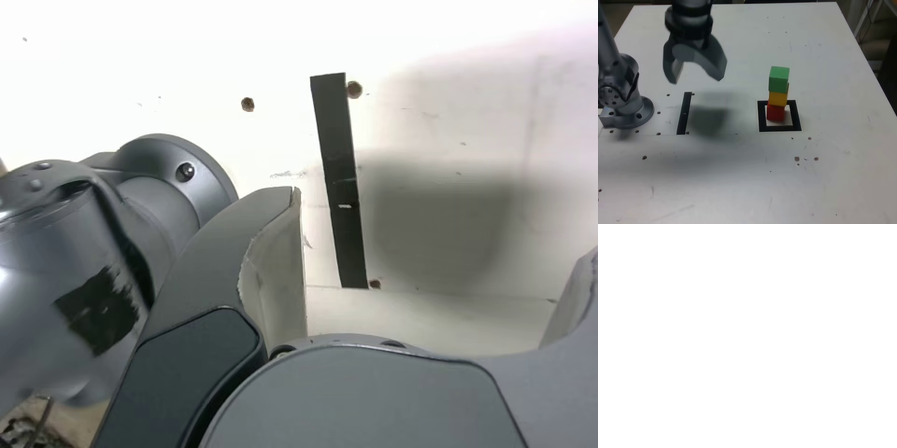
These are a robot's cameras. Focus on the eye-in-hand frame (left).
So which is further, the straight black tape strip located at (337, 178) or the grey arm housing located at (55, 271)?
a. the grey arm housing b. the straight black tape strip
b
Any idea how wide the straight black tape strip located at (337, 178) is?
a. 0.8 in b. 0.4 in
a
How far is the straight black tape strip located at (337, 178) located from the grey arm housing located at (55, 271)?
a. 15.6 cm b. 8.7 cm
a
